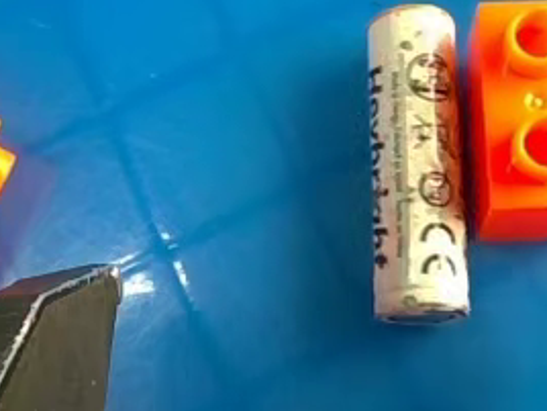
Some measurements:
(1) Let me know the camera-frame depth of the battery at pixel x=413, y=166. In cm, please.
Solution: That's 12.1 centimetres.
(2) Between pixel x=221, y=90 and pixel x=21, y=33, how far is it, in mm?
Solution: About 40 millimetres, straight-line.
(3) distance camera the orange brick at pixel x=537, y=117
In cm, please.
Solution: Estimated at 11.7 centimetres.
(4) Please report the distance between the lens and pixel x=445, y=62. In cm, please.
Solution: Its depth is about 12.8 centimetres.
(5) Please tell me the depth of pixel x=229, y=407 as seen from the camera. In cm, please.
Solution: Around 12.9 centimetres.
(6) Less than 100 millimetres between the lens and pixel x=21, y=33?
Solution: nope
